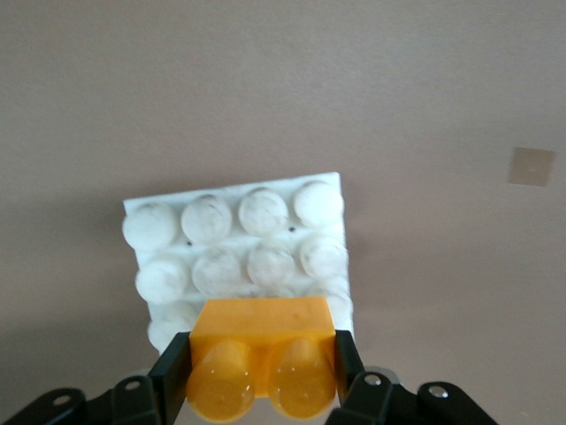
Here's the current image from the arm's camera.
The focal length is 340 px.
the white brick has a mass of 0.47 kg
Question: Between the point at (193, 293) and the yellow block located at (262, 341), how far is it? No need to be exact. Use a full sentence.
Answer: Going straight from the yellow block located at (262, 341) to the point at (193, 293) covers 3 inches.

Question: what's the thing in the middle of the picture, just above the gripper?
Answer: a white toy brick with round studs

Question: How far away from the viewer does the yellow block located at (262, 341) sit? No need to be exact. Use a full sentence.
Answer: The estimated depth of the yellow block located at (262, 341) from the camera is 6 inches.

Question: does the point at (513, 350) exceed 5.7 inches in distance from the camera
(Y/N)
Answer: Y.

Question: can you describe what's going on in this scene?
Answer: a black gripper has a yellow-orange toy brick between its jaws at the bottom of the view. behind it is a bigger white studded brick on a plain greyish-brown surface, with a small tan square off to the right.

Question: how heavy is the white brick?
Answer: the white brick has a mass of 0.47 kg.

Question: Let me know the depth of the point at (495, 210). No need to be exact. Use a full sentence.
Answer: The picture puts the point at (495, 210) at a depth of 9 inches.

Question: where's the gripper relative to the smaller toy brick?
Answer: the smaller brick is between the two black jaws of the gripper.

